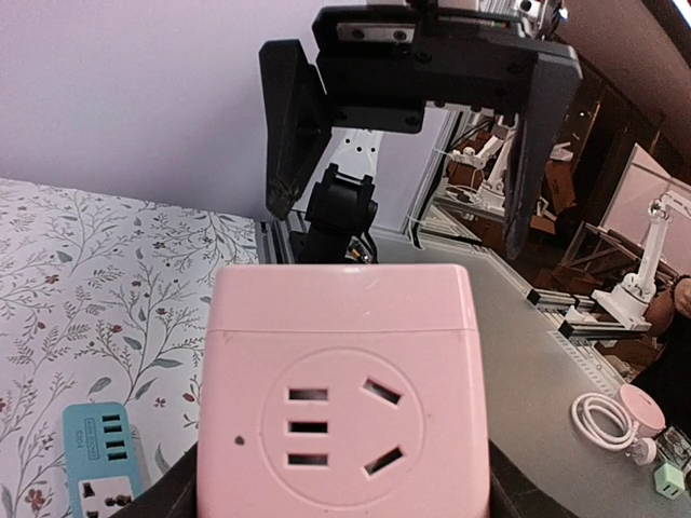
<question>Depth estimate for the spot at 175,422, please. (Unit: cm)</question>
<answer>25.0 cm</answer>
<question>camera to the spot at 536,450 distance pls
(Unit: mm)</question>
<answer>323 mm</answer>
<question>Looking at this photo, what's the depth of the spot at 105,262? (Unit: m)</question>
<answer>0.388 m</answer>
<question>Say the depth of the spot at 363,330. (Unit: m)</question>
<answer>0.072 m</answer>
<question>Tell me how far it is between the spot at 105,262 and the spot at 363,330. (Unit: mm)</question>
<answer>432 mm</answer>
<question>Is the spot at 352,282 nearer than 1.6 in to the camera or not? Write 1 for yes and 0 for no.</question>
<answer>0</answer>
